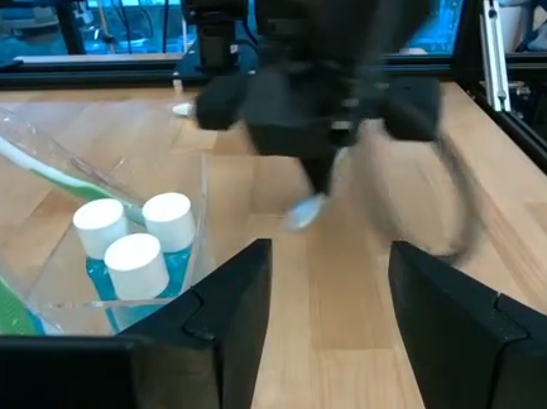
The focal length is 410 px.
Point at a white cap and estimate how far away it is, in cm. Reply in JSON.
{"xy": [134, 259], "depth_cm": 16.6}
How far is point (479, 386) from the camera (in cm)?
6.5
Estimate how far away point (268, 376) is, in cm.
22.3
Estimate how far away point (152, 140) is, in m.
0.46
